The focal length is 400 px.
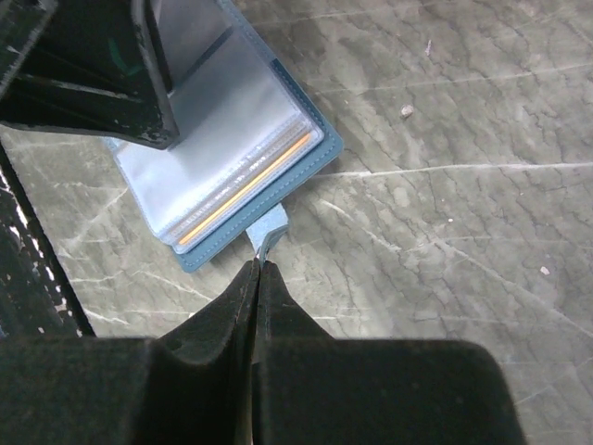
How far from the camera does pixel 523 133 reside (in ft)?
0.605

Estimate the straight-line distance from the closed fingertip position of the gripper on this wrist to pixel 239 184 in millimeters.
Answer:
52

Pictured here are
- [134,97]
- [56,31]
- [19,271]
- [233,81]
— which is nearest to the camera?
[56,31]

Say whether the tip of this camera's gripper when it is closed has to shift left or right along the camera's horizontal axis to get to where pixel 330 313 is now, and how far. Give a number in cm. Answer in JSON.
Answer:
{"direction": "right", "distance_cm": 3.1}

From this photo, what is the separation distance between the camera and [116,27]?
13.0 cm

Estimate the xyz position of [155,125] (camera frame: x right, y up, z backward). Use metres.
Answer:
(-0.062, 0.043, -0.174)

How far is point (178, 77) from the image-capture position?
194 millimetres

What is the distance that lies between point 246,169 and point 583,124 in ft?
0.486

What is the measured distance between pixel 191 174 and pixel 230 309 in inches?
4.25

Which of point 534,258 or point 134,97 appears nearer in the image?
point 134,97

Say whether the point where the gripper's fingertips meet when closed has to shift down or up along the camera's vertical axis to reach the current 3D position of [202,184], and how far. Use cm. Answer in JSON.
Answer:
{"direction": "up", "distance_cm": 3.6}

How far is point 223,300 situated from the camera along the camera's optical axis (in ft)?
0.335

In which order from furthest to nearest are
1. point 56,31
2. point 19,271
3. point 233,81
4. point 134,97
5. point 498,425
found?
point 19,271
point 233,81
point 134,97
point 56,31
point 498,425

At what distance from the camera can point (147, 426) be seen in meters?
0.032

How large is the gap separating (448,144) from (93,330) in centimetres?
23.5

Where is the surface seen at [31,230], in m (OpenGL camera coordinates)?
(-0.170, -0.005, -0.246)

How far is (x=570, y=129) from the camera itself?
0.592 ft

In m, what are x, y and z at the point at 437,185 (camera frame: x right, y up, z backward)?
(0.067, 0.017, -0.195)

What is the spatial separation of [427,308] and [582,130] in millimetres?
105

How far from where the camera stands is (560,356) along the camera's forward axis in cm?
19.8

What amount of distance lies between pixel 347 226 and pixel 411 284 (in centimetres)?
4.3

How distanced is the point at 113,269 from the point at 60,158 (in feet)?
0.241

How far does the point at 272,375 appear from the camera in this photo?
0.103ft

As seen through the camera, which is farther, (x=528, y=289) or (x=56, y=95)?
(x=528, y=289)

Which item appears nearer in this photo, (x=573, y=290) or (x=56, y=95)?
(x=56, y=95)

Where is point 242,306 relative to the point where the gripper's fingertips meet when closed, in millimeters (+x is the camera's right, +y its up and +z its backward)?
(0, -2, 51)

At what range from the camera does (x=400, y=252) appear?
0.669ft
